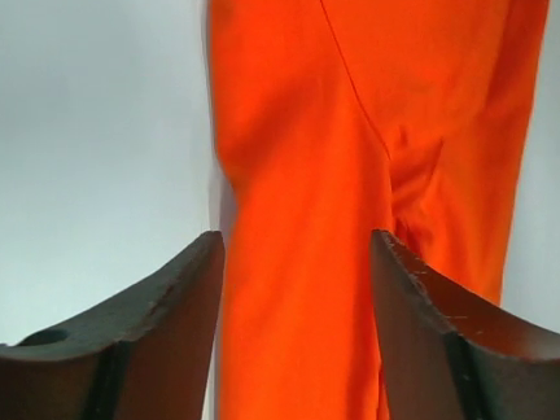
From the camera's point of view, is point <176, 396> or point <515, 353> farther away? point <176, 396>
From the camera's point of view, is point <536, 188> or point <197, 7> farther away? point <536, 188>
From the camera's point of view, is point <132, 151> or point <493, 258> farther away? point <493, 258>
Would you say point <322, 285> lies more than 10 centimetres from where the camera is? yes
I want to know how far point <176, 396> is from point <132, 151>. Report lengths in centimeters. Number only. 12.5
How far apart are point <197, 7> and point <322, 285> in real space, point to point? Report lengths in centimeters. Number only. 14.2
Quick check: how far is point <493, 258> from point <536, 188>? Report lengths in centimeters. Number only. 7.0
